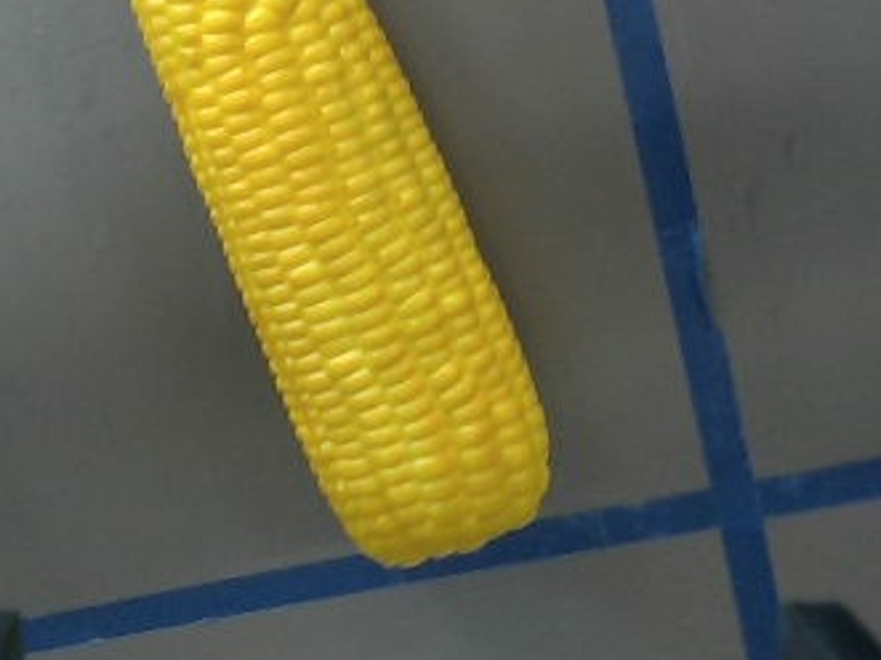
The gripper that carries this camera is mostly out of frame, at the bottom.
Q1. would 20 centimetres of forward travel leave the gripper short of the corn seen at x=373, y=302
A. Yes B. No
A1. B

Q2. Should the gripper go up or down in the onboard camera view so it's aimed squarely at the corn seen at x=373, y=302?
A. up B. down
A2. A

